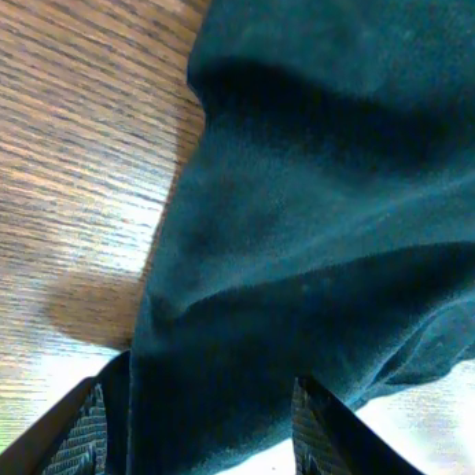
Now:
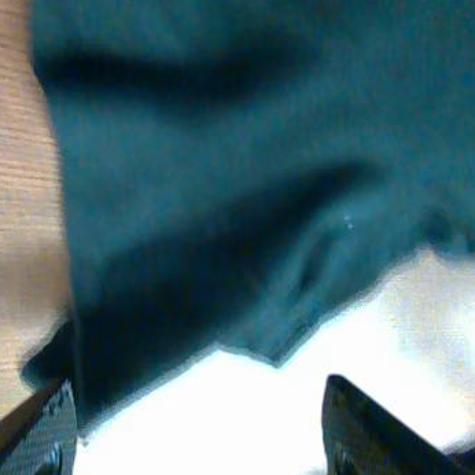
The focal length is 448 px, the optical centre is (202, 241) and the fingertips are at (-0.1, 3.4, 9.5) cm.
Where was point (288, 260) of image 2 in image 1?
[388, 343]
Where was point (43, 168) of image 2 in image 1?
[149, 185]
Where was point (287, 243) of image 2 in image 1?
[392, 324]
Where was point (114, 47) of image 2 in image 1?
[298, 61]
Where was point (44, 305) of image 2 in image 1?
[95, 336]
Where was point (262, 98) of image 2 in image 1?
[439, 162]
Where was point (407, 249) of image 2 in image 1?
out of view
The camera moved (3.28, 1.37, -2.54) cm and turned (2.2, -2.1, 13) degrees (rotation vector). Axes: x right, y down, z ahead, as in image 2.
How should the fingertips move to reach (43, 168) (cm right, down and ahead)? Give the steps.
Same point in image 1: (149, 185)
Lens distortion: small
With the camera's turn undone = (149, 185) rotated by (-2.2, 2.1, -13) degrees = (156, 214)
Disparity in x = 156 - 43 = 113 px
Pixels from centre = 156 - 202 = -46 px
Depth = (focal length * move right - pixels from centre * move ahead) / disparity = (448 * 3.28 - (-46) * (-2.54)) / 113 = (1469.44 - 116.84) / 113 = 1352.6 / 113 = 12.0 cm
Right of the camera = (x - centre x) * depth / focal length = (43 - 202) * 12.0 / 448 = -4.3 cm
Down from the camera = (y - centre y) * depth / focal length = (168 - 241) * 12.0 / 448 = -2.0 cm
From the fingertips = (right, down, depth) - fingertips = (-4.3, -2.0, 12.0) - (-0.1, 3.4, 9.5) = (-4.2, -5.4, 2.5) cm
Is that point where the fingertips would close? no
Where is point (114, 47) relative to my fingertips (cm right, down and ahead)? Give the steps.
Same point in image 1: (298, 61)
Lens distortion: small
With the camera's turn undone = (298, 61) rotated by (-2.2, 2.1, -13) degrees = (273, 61)
Disparity in x = 273 - 114 = 159 px
Pixels from centre = 273 - 202 = 71 px
Depth = (focal length * move right - pixels from centre * move ahead) / disparity = (448 * 3.28 - 71 * (-2.54)) / 159 = (1469.44 - (-180.34)) / 159 = 1649.78 / 159 = 10.4 cm
Right of the camera = (x - centre x) * depth / focal length = (114 - 202) * 10.4 / 448 = -2.0 cm
Down from the camera = (y - centre y) * depth / focal length = (47 - 241) * 10.4 / 448 = -4.5 cm
From the fingertips = (right, down, depth) - fingertips = (-2.0, -4.5, 10.4) - (-0.1, 3.4, 9.5) = (-1.9, -7.9, 0.9) cm
Is that point where the fingertips would close? no
